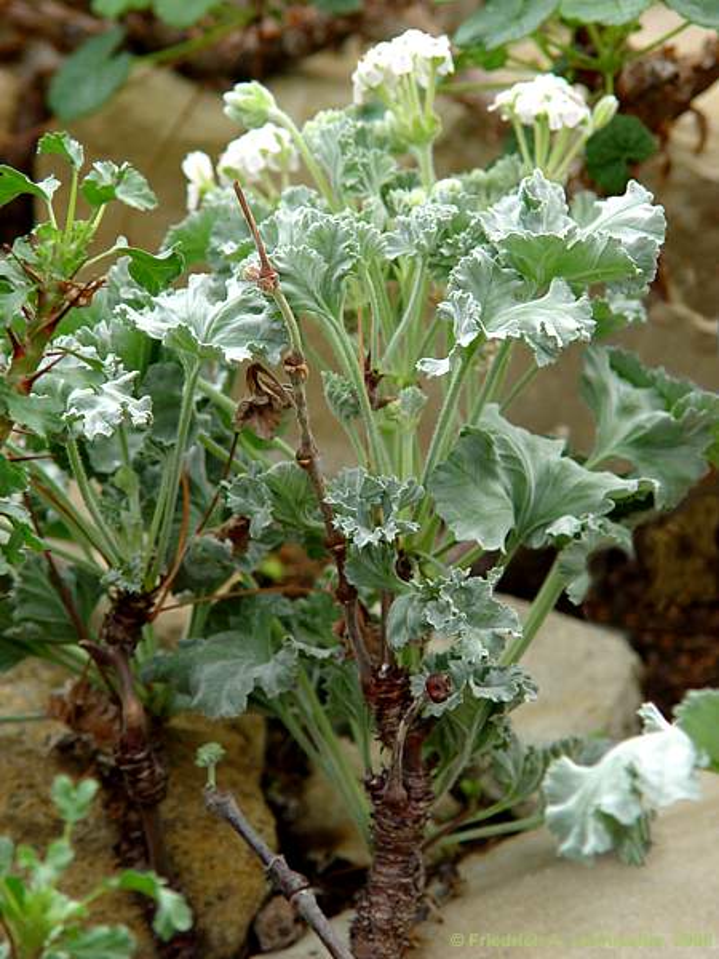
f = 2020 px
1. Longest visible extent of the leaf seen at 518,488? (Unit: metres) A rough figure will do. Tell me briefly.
0.07 metres, roughly.
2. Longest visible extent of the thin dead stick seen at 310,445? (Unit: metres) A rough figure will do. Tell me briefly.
Looks like 0.17 metres.
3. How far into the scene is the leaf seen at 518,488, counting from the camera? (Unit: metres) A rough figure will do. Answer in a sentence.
I'd estimate 0.70 metres.
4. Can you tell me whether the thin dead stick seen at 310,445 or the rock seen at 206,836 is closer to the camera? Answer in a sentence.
The thin dead stick is closest.
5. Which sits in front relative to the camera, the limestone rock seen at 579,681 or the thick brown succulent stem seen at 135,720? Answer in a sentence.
It's the thick brown succulent stem.
